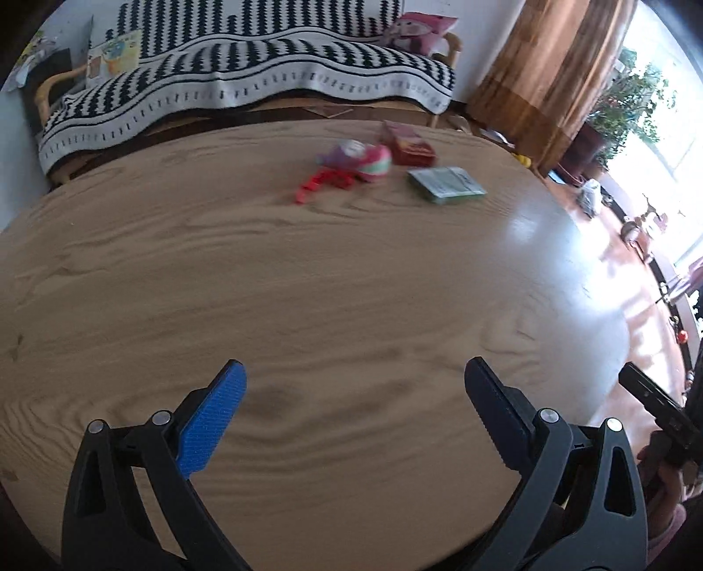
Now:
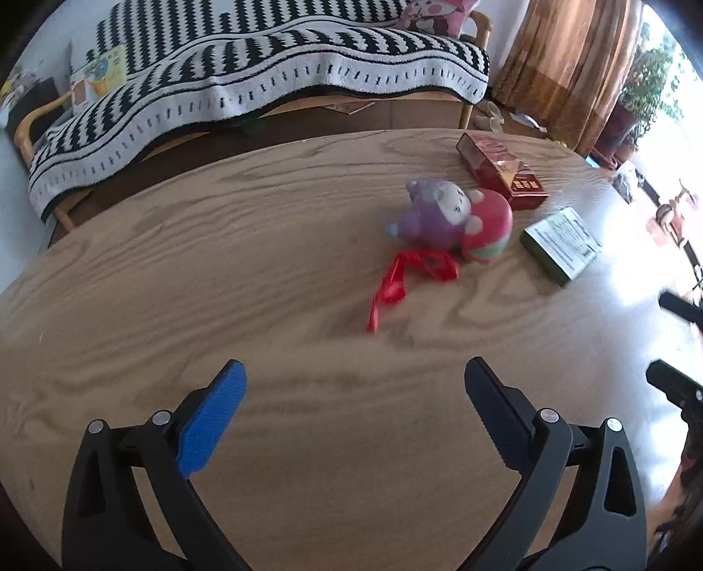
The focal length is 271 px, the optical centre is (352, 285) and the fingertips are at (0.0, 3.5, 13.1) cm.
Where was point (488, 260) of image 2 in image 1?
[371, 177]
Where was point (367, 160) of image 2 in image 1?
[316, 134]
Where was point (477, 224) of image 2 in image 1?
[364, 156]
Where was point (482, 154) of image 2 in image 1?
[390, 131]
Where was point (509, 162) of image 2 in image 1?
[414, 139]
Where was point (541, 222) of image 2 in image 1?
[426, 170]
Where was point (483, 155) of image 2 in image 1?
[391, 132]
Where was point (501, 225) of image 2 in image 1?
[377, 157]
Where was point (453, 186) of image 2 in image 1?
[354, 141]
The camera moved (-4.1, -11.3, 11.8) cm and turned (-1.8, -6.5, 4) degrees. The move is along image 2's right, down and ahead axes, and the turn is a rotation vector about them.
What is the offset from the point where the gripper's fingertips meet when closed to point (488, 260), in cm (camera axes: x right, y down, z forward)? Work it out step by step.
Match in image 1: (371, 177)
Lens distortion: too large to triangulate
Depth ≈ 14.7 cm
Right of the camera ≈ 8.1 cm
Down from the camera ≈ -1.5 cm
From the fingertips = (right, down, depth) - fingertips = (8.1, -1.5, 14.7) - (0.0, 3.5, 13.1) = (8.1, -5.0, 1.6) cm
Between the fingers? no
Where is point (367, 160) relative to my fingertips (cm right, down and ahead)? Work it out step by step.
Match in image 1: (316, 134)
Lens distortion: too large to triangulate
Depth ≈ 22.1 cm
Right of the camera ≈ 1.3 cm
Down from the camera ≈ -11.1 cm
From the fingertips = (right, down, depth) - fingertips = (1.3, -11.1, 22.1) - (0.0, 3.5, 13.1) = (1.3, -14.6, 9.0) cm
Between the fingers? no
